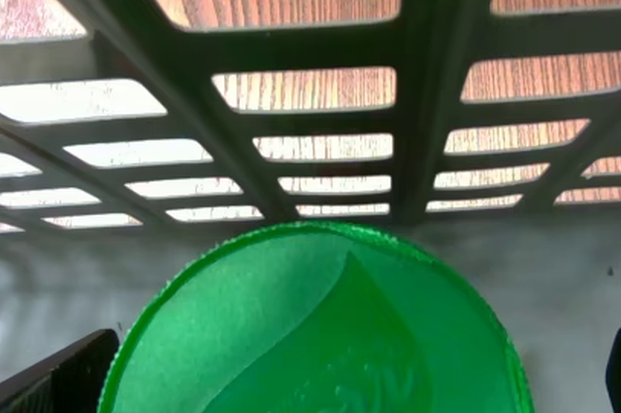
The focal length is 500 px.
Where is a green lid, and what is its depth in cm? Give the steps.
Location: (318, 348)
Edge pixels: (125, 339), (507, 339)
Apparent size = 507 - 125 = 382 px
Actual size ≈ 5.8 cm
Depth = focal length * actual size / apparent size = 500 * 5.8 / 382 = 7.6 cm
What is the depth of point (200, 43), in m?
0.063
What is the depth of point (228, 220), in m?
0.145
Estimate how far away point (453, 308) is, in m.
0.076
